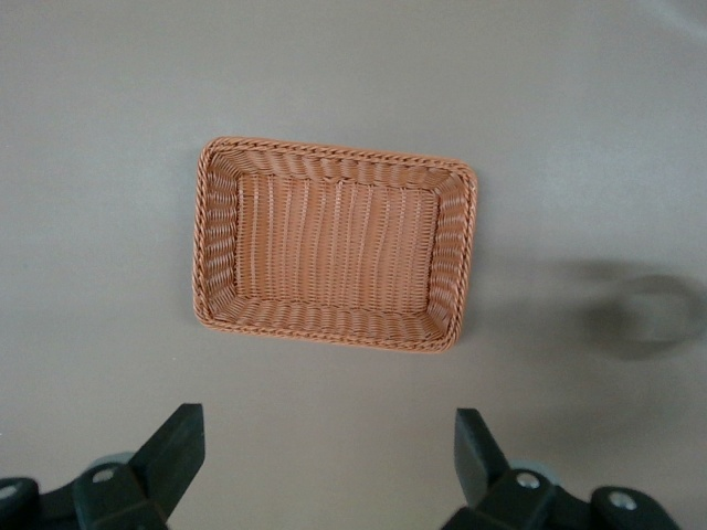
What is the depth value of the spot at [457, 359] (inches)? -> 23.9in.
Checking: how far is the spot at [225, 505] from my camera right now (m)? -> 0.639m.
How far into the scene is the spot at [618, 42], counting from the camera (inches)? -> 21.7in.
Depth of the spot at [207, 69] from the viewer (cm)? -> 56.3cm.
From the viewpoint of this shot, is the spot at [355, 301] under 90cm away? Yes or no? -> Yes.
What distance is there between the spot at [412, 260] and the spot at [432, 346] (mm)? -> 120mm.
